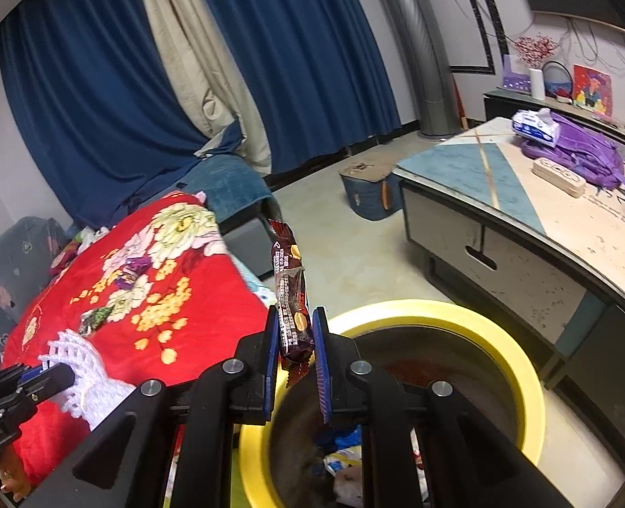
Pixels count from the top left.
So how far away from us is the small blue box located at 368,194 in this picture (cm)? Answer in JSON. -> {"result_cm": 120.2}
I need to know which of the brown snack wrapper located at 289,285 and the low table located at 494,198 is farther from the camera. Answer in JSON. -> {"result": "low table"}
How do the surface at 471,113 and the surface at 254,36 compare, which is closer to the camera? Answer in JSON. -> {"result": "surface at 254,36"}
How much farther off is the surface at 70,255 than the surface at 246,452 (cm)? Answer in JSON. -> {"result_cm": 93.8}
